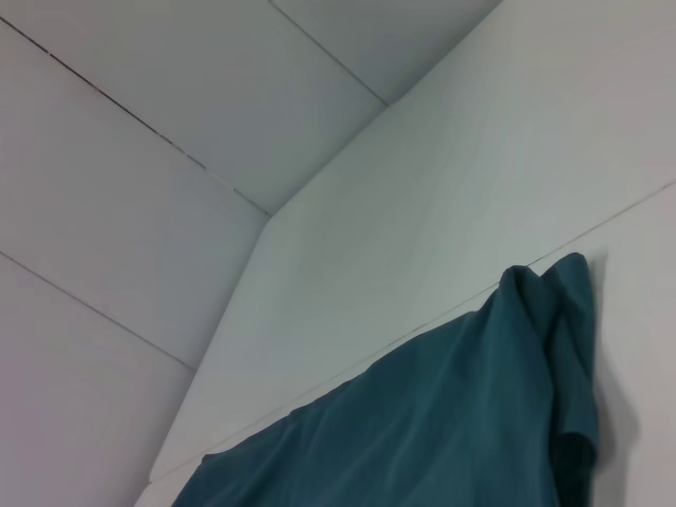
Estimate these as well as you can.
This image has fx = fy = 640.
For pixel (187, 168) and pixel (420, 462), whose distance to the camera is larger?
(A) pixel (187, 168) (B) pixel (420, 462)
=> A
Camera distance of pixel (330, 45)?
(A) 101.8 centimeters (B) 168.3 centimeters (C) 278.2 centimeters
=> A
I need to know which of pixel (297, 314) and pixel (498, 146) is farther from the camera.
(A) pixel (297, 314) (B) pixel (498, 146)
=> A
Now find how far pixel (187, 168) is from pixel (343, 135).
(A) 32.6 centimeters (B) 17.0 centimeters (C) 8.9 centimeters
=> A
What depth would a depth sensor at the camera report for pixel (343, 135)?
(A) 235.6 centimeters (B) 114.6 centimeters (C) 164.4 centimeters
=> B
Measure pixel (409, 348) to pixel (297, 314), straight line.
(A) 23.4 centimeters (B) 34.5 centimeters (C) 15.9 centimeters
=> B
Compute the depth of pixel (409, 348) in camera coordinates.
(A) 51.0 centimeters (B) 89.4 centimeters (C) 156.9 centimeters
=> A
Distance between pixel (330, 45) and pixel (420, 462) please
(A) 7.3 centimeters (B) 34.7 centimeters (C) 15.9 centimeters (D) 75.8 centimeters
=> D
